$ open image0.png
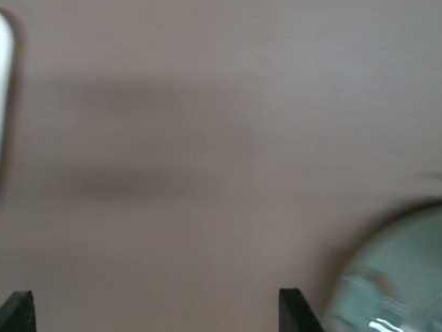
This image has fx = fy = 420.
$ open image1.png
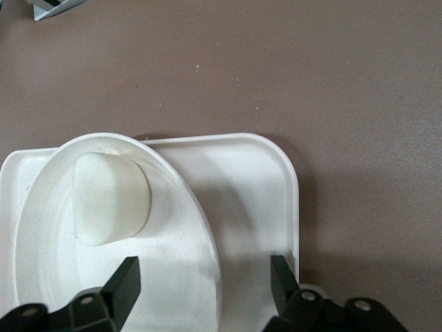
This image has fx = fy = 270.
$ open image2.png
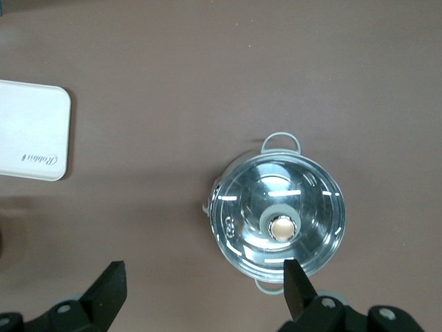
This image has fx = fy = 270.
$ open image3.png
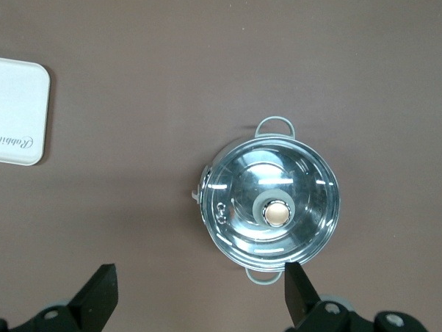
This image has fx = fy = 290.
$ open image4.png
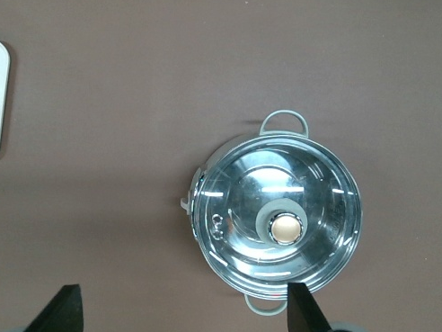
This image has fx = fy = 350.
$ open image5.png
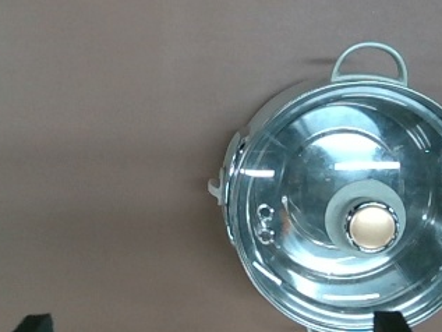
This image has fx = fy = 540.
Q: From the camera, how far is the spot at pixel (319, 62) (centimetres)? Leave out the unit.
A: 60.5
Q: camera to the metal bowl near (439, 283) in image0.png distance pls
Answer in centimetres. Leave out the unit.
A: 31.0
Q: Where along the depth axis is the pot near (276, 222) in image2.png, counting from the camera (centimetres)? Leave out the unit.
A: 43.2
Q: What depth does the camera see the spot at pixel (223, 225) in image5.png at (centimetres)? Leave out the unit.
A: 64.0
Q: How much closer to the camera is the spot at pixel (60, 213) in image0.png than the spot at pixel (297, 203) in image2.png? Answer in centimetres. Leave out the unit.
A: 13.5
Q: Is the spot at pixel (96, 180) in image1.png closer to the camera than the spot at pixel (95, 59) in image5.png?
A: Yes.
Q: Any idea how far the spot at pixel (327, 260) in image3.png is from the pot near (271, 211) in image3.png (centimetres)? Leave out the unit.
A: 29.5
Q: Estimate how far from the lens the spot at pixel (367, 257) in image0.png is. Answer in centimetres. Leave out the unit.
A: 39.1
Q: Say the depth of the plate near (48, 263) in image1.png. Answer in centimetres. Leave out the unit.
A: 21.6
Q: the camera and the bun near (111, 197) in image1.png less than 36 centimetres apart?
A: Yes.
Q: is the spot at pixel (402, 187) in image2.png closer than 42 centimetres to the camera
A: No.
